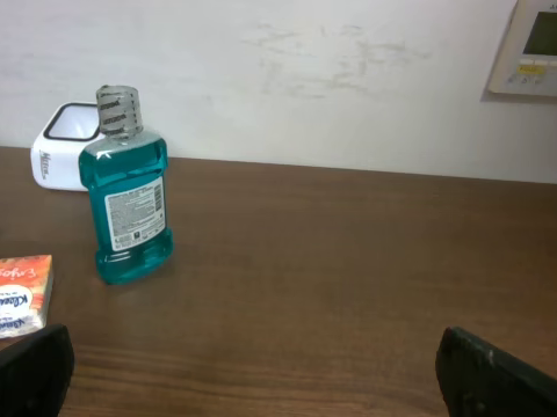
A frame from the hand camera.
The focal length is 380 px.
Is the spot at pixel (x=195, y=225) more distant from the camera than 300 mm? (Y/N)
Y.
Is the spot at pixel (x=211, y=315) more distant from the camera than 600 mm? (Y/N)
N.
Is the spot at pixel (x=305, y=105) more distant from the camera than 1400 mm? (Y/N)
N.
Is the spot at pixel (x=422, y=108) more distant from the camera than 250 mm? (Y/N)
Y.
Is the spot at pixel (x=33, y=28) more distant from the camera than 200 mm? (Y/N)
Y.
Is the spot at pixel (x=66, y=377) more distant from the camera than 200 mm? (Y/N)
N.
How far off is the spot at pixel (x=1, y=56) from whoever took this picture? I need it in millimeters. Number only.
540
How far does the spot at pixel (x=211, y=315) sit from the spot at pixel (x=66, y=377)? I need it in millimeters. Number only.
242
